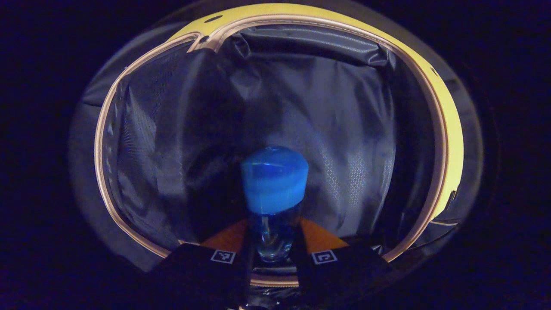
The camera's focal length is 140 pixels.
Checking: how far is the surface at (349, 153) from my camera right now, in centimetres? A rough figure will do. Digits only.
14
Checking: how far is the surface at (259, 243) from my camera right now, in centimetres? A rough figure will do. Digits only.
9
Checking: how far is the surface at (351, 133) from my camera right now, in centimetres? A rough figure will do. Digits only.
14
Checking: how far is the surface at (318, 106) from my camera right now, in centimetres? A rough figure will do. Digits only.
14
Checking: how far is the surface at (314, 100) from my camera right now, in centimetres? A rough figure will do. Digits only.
14
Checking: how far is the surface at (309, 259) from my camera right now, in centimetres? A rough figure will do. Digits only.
6
